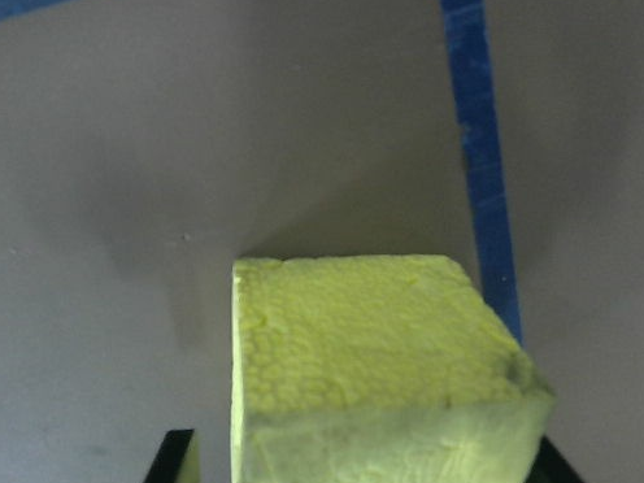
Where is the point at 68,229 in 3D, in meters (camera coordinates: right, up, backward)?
(-0.061, 0.003, -0.144)

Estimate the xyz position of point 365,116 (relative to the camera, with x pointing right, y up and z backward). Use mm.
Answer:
(10, 30, -144)

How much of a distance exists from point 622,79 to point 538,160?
0.028 m

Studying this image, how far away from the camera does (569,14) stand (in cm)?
14.1

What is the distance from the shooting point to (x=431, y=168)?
15.3cm

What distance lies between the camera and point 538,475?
4.91 inches

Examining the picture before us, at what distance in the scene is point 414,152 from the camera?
0.150 metres

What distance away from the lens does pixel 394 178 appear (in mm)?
152

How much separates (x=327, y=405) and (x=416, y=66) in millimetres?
80

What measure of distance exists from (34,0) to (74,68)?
0.015 m

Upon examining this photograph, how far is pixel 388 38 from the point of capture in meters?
0.136

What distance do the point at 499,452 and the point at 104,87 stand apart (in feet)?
0.365

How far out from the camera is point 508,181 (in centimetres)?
15.8

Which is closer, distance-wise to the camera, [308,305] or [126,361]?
[308,305]

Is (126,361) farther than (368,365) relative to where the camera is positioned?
Yes

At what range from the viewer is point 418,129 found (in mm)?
148

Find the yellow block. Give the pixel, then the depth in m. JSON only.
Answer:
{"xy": [375, 400], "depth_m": 0.110}

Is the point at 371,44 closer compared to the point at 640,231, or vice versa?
the point at 371,44
